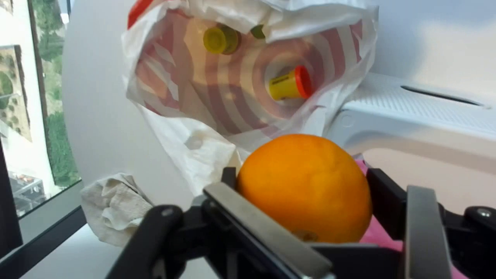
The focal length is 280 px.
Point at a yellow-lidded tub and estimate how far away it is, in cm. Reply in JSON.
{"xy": [221, 40], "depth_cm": 42.9}
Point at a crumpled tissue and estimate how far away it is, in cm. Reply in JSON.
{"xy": [116, 209], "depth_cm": 68.6}
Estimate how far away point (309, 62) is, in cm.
45.6
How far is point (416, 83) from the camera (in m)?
0.412
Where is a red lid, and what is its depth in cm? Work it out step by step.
Pixel: (303, 82)
Endpoints: (300, 65), (307, 98)
Apparent size = sqrt((307 - 300)^2 + (98 - 65)^2) = 34 px
Actual size ≈ 5.1 cm
Distance from the camera = focal length * actual size / apparent size = 280 * 5.1 / 34 = 42.0 cm
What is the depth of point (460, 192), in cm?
31.3
